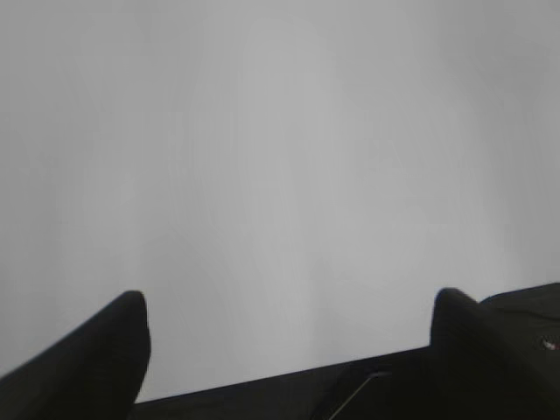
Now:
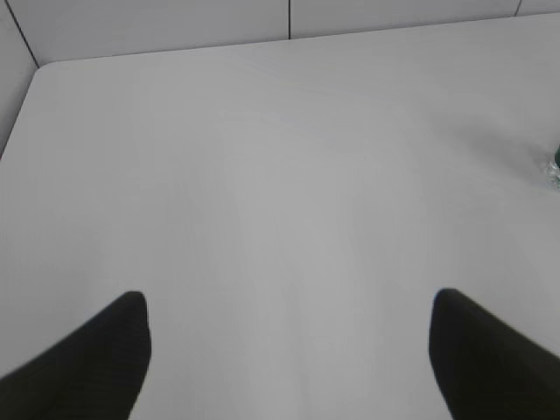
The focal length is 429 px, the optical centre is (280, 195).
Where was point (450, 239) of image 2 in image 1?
[486, 100]
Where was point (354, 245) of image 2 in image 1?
[366, 111]
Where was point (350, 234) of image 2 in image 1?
[361, 97]
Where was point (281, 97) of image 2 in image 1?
out of view
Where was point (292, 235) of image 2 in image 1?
[289, 99]
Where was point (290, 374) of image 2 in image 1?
[287, 268]
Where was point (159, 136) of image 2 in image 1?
out of view
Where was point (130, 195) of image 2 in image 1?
[79, 45]
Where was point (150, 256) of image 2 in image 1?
[114, 130]
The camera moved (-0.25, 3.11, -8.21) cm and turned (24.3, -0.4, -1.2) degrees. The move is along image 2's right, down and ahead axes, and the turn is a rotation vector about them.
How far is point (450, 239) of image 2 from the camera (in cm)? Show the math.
Match in image 1: (486, 100)
Lens distortion: small
Corrected for the turn = (486, 100) rotated by (-24.3, 0.4, 1.2) degrees = (490, 289)
Parallax in y = 289 − 239 = 50 px
Pixels from centre = 289 − 195 = 94 px
Depth = (focal length × move down − pixels from centre × move ahead) / parallax = (429 × 3.11 − 94 × (-8.21)) / 50 = (1334.19 − (-771.74)) / 50 = 2105.93 / 50 = 42.1 cm
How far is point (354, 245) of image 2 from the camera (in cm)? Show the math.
Match in image 1: (366, 111)
Lens distortion: small
Corrected for the turn = (366, 111) rotated by (-24.3, 0.4, 1.2) degrees = (370, 298)
Parallax in y = 298 − 245 = 53 px
Pixels from centre = 298 − 195 = 103 px
Depth = (focal length × move down − pixels from centre × move ahead) / parallax = (429 × 3.11 − 103 × (-8.21)) / 53 = (1334.19 − (-845.63)) / 53 = 2179.82 / 53 = 41.1 cm
